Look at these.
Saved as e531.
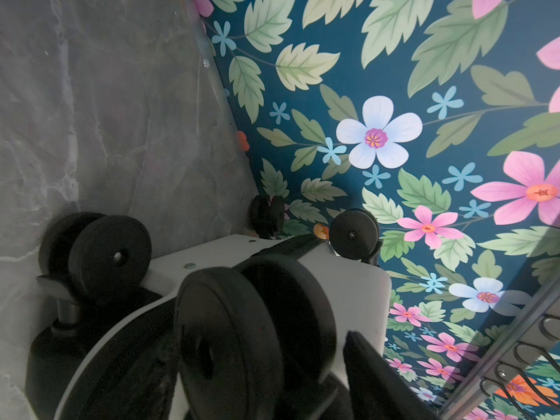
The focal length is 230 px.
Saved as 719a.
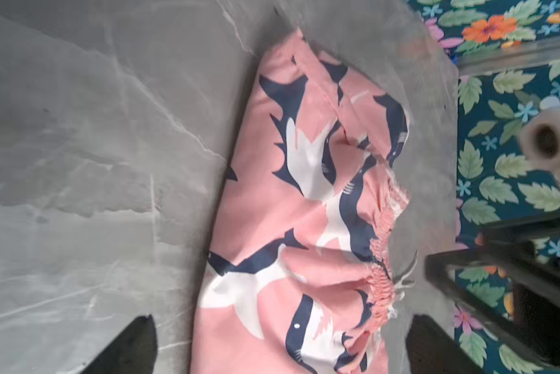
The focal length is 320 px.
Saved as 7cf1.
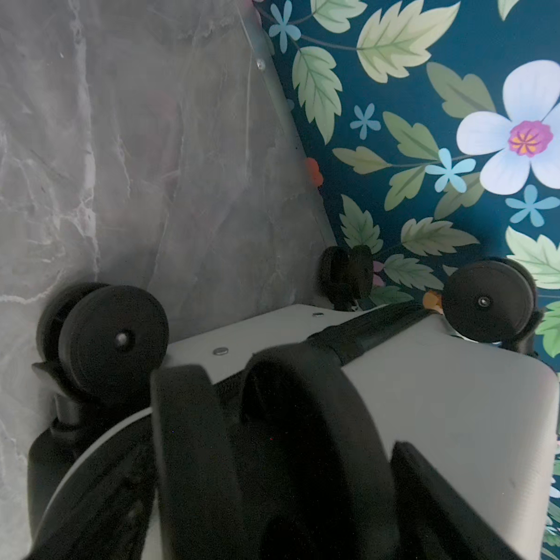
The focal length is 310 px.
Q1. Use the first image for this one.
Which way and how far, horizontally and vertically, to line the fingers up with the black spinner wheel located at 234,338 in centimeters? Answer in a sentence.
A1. The lateral and vertical move bringing the gripper in line with the black spinner wheel located at 234,338 is 1.0 centimetres to the left and 1.5 centimetres up.

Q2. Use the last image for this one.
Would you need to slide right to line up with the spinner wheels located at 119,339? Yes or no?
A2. no

